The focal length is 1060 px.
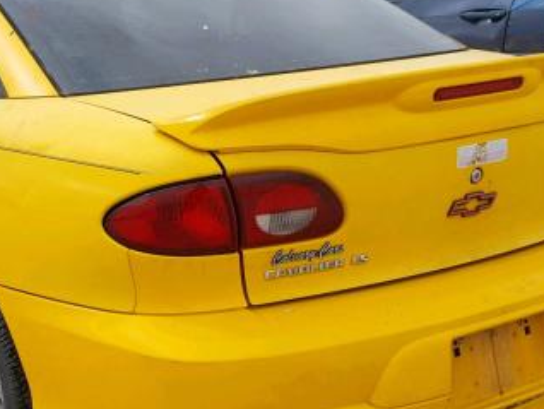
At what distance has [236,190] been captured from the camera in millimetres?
2061

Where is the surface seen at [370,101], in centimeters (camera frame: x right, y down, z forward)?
(20, -21, 221)

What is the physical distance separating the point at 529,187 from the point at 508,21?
4016 millimetres

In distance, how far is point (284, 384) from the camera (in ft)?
6.71

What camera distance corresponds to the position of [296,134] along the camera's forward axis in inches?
83.2

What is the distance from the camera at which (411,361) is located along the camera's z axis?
2.14m

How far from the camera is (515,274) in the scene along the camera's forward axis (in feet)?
7.81

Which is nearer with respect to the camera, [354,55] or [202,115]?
[202,115]

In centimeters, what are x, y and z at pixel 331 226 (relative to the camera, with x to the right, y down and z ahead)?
(12, 5, 214)

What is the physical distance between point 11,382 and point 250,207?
29.5 inches

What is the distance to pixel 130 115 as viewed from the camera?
2.24m

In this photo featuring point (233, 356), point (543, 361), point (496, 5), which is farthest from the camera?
point (496, 5)

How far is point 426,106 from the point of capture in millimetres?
2267

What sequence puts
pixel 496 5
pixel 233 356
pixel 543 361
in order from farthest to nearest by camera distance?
pixel 496 5 → pixel 543 361 → pixel 233 356

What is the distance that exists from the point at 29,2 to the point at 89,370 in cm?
106

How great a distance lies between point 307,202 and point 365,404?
419 mm

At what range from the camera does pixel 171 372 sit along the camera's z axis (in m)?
2.02

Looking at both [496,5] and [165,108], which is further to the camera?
[496,5]

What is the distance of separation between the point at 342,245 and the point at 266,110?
317 millimetres

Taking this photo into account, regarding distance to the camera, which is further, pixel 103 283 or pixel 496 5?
pixel 496 5

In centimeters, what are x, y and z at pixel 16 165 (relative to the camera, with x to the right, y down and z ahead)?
(-56, -9, 228)

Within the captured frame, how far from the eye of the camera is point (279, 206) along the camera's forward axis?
209 cm

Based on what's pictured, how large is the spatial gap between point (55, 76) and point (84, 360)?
2.34 feet
